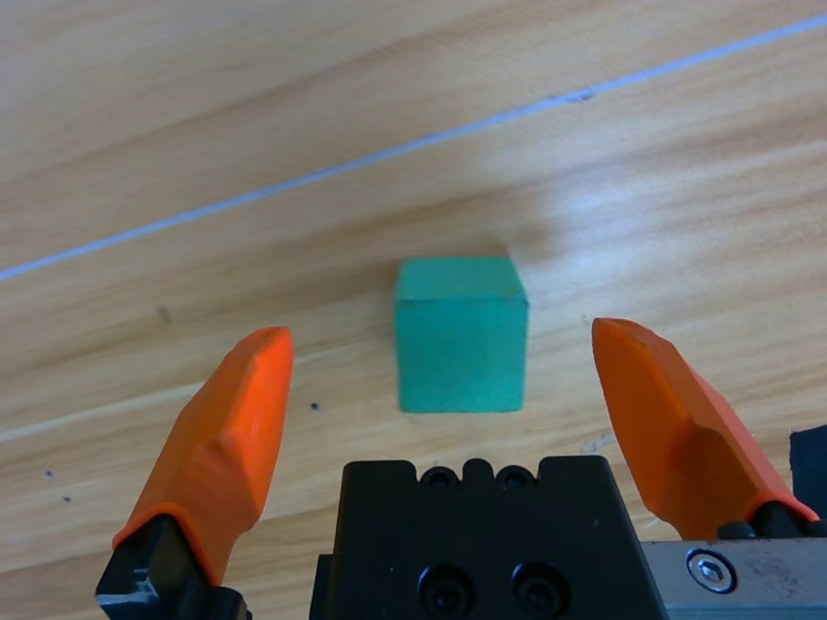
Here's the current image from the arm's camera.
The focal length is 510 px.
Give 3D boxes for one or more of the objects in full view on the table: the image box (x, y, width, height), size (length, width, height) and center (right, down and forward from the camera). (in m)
1. green cube: [395, 256, 134, 156], [0.041, 0.039, 0.041], [0.015, 0.006, 0.175] m

